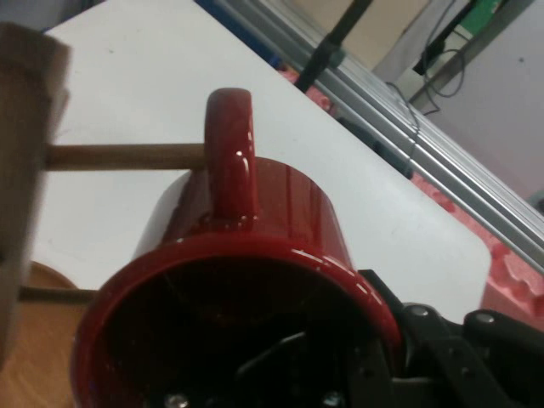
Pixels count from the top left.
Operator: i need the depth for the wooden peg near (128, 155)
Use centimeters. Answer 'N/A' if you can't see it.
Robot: 17.2
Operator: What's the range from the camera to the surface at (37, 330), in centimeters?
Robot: 39.1
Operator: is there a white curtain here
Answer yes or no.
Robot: no
